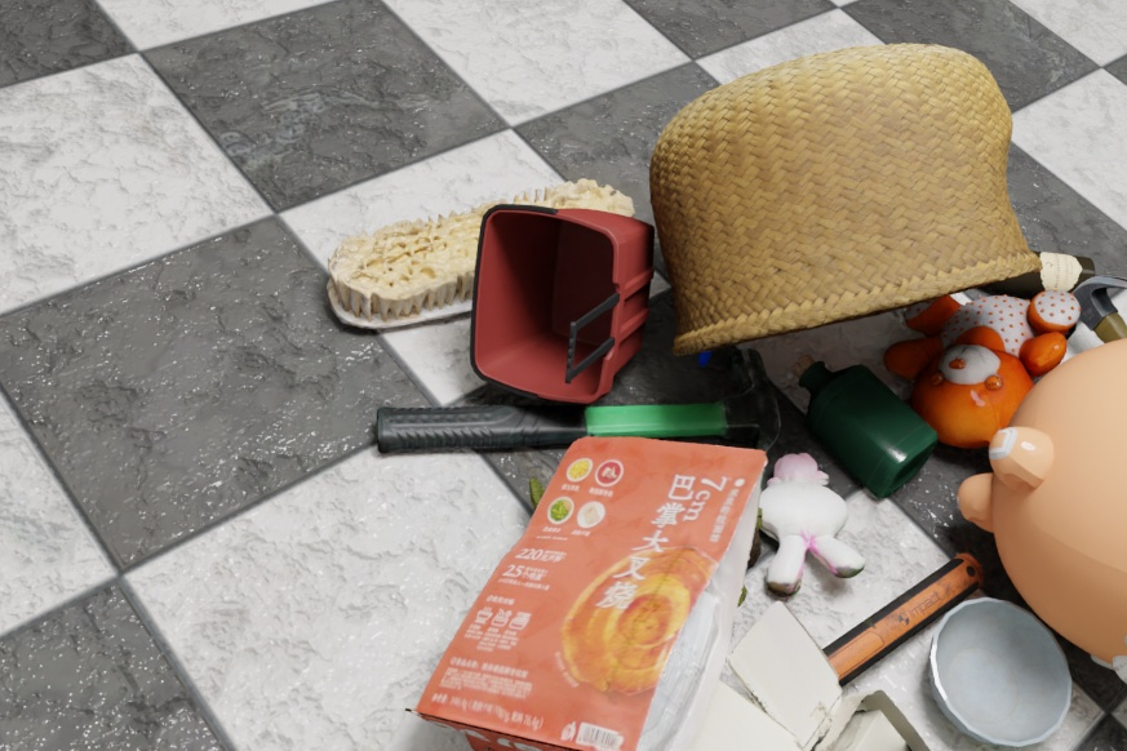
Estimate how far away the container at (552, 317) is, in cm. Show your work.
Edges: (568, 208), (567, 403)
Actual size across the line of sight ≈ 14.7 cm
Apparent size = √((568 − 567)² + (403 − 208)²) = 195 px
Focal length ≈ 1180 px
Distance = focal length × actual size ÷ apparent size = 1180 × 14.7 ÷ 195 = 89.0 cm
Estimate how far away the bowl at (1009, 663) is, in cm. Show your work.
Edges: (1000, 599), (1000, 746)
Actual size across the line of sight ≈ 10.7 cm
Apparent size = 746 − 599 = 147 px
Distance = focal length × actual size ÷ apparent size = 1180 × 10.7 ÷ 147 = 85.9 cm
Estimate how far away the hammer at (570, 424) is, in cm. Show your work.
Edges: (375, 414), (779, 409)
Actual size across the line of sight ≈ 31.9 cm
Apparent size = √((779 − 375)² + (414 − 409)²) = 404 px
Distance = focal length × actual size ÷ apparent size = 1180 × 31.9 ÷ 404 = 93.2 cm
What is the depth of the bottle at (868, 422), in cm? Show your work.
Edges: (805, 367), (915, 477)
Actual size across the line of sight ≈ 12.9 cm
Apparent size = √((915 − 805)² + (477 − 367)²) = 156 px
Distance = focal length × actual size ÷ apparent size = 1180 × 12.9 ÷ 156 = 97.6 cm
